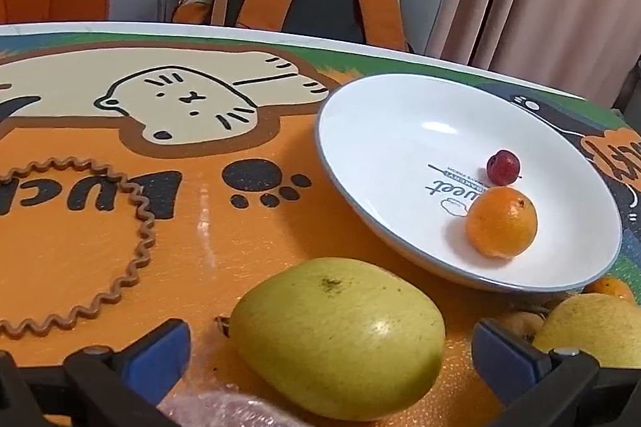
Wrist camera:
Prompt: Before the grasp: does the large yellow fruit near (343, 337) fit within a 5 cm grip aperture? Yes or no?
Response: no

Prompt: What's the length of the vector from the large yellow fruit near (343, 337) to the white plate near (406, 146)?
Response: Roughly 19.6 cm.

